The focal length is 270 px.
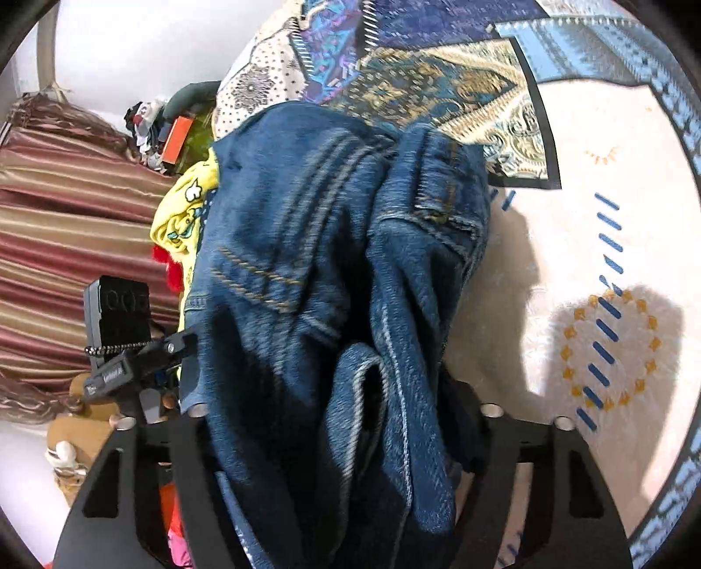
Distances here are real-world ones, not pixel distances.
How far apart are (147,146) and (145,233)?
636mm

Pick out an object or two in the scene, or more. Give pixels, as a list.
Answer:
- yellow garment [180,219]
- striped curtain [66,228]

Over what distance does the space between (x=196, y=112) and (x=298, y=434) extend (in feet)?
5.511

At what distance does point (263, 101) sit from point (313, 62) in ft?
0.543

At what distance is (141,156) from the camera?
53.13 inches

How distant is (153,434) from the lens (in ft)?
0.209

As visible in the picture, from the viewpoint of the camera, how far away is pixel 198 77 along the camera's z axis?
1.015 m

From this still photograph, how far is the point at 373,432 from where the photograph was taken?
2.84 inches

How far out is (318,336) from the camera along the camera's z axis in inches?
3.38

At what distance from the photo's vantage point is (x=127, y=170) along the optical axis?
1.250m

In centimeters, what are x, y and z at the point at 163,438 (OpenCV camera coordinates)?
(-5.8, 4.8, 6.3)

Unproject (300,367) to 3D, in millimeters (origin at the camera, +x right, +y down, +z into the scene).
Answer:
(-13, 25, 83)

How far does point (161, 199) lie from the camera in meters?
1.441

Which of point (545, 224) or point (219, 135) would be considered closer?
point (545, 224)

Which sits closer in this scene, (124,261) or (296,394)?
(296,394)

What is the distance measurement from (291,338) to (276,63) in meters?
0.503

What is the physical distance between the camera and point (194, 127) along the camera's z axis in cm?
114.1

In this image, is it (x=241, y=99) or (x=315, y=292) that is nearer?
(x=315, y=292)
